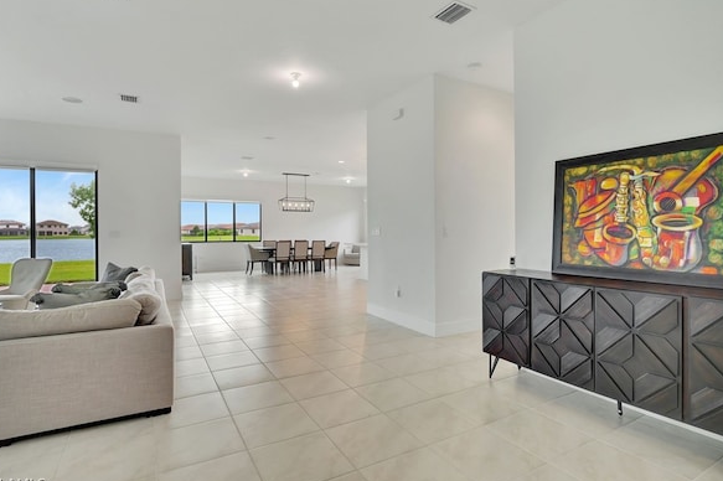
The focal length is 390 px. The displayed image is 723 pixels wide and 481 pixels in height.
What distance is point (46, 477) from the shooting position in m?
1.92

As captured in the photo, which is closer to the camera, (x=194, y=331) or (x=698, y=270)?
(x=698, y=270)

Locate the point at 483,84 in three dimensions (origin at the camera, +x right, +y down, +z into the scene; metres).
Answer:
(1.45, -1.86, 4.67)

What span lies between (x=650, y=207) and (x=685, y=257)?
1.16 ft

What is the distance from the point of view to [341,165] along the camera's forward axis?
32.7ft

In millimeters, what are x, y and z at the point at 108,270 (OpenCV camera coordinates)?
(-3013, 360, 4660)

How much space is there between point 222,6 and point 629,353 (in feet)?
11.8

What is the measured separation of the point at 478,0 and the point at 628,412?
120 inches

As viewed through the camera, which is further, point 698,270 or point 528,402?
point 528,402

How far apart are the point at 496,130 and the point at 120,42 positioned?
13.3ft

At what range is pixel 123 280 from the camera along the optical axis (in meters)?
4.19

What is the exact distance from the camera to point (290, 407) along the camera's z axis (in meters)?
2.68

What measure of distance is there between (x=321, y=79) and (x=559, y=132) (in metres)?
2.59

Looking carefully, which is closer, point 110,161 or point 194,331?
point 194,331

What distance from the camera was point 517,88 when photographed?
3397mm

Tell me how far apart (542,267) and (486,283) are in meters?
0.45

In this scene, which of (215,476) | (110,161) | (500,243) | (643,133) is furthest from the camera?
(110,161)

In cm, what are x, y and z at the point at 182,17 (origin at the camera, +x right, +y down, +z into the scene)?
(-142, -177, 308)

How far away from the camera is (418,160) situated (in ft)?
15.1

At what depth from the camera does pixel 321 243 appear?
1166cm

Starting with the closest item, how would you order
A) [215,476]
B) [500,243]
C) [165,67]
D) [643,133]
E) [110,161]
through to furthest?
[215,476] < [643,133] < [165,67] < [500,243] < [110,161]

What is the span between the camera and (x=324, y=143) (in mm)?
7545

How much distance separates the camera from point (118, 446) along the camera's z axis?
2197 mm
